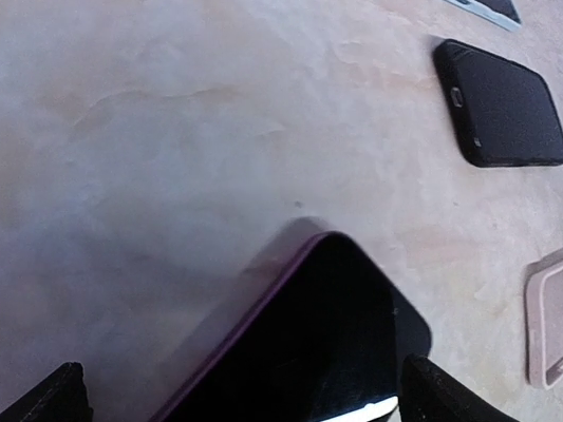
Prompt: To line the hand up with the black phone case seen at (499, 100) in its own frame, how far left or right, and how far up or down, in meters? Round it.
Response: To center the black phone case seen at (499, 100) on the tool axis, the gripper moves 0.16 meters to the right and 0.06 meters up.

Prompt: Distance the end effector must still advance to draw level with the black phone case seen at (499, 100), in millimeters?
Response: The remaining forward travel before the fingers are even with the black phone case seen at (499, 100) is 125 millimeters.

